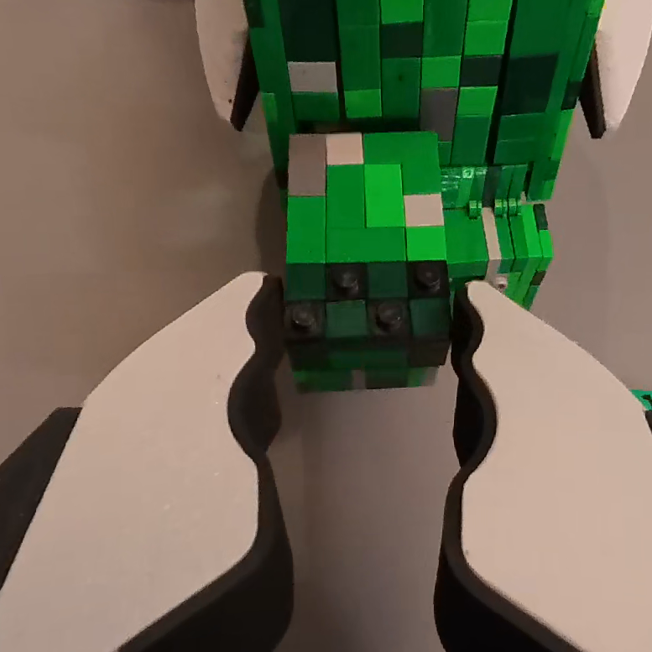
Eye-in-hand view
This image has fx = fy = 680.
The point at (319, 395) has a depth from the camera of 207mm.
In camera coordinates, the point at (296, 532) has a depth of 192mm.
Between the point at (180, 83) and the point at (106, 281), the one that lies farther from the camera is the point at (180, 83).
